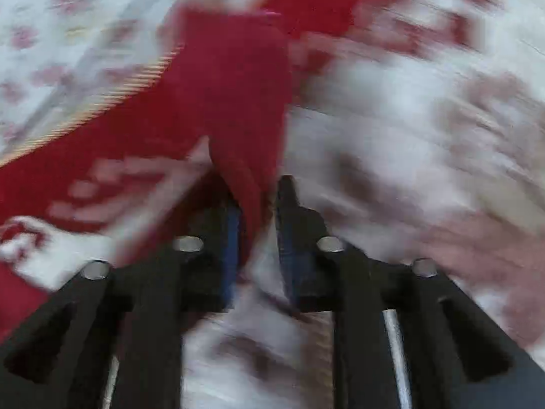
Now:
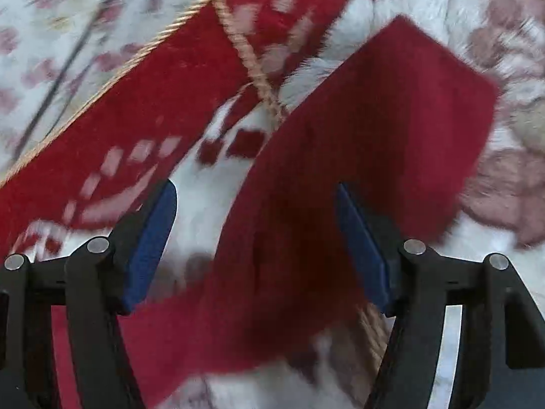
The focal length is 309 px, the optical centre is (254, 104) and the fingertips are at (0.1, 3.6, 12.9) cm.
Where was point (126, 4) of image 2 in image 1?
[142, 27]
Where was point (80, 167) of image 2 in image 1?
[74, 170]
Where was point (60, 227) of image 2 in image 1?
[47, 222]
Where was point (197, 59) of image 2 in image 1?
[196, 90]
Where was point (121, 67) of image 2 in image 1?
[128, 85]
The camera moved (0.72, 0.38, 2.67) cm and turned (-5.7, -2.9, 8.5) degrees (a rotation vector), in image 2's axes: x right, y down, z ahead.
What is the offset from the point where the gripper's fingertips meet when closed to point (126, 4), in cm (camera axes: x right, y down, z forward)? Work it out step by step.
In image 1: (142, 27)
Lens distortion: too large to triangulate
Depth ≈ 24.7 cm
Right of the camera ≈ -11.4 cm
Down from the camera ≈ -8.9 cm
Offset = (right, down, depth) − fingertips = (-11.4, -8.9, 24.7) − (0.1, 3.6, 12.9) = (-11.5, -12.5, 11.8) cm
Would the fingertips close on that exact spot? no
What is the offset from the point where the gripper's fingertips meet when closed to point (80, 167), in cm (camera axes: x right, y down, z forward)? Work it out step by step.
In image 1: (74, 170)
Lens distortion: large, but it has little effect on this depth
Corrected for the turn = (74, 170) rotated by (5.7, 2.9, -8.5) degrees = (106, 161)
Shift in x = 106 − 80 = 26 px
Pixels from centre = 106 − 254 = -148 px
Depth = (focal length × move right − pixels from centre × move ahead) / shift = (309 × 0.72 − (-148) × 2.67) / 26 = (222.48 − (-395.16)) / 26 = 617.64 / 26 = 23.8 cm
Right of the camera ≈ -15.4 cm
Down from the camera ≈ 5.5 cm
Offset = (right, down, depth) − fingertips = (-15.4, 5.5, 23.8) − (0.1, 3.6, 12.9) = (-15.5, 1.9, 10.9) cm
Would the fingertips close on that exact spot? no
